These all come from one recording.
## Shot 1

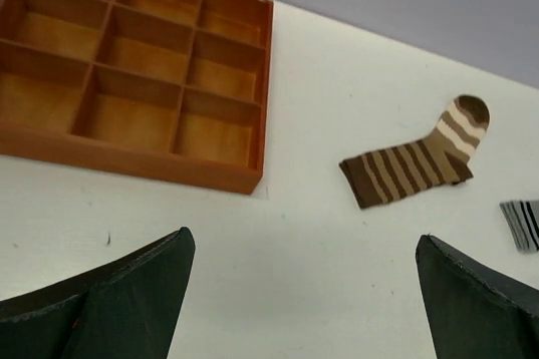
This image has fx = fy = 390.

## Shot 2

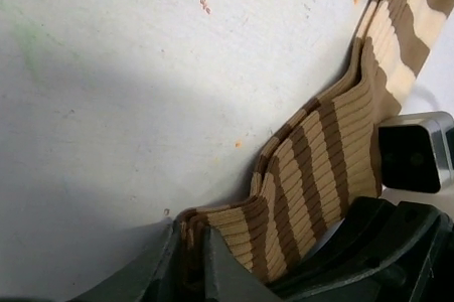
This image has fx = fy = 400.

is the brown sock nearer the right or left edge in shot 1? Right.
